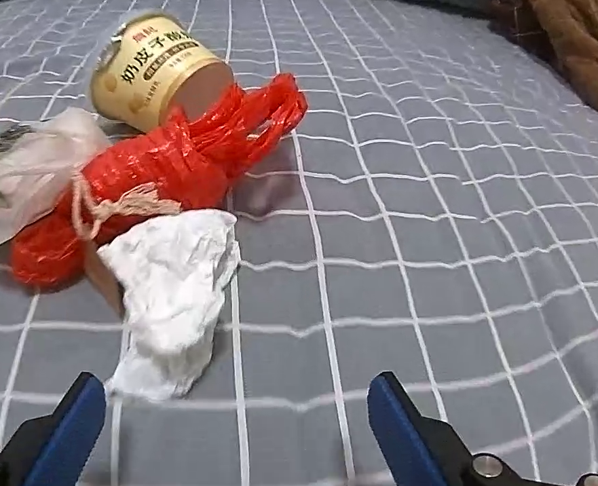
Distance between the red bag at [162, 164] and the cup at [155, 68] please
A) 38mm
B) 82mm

B

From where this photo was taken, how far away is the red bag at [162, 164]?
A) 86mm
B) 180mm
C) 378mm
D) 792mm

B

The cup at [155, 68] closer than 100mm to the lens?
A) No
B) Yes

A

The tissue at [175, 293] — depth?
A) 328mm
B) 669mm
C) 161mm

C

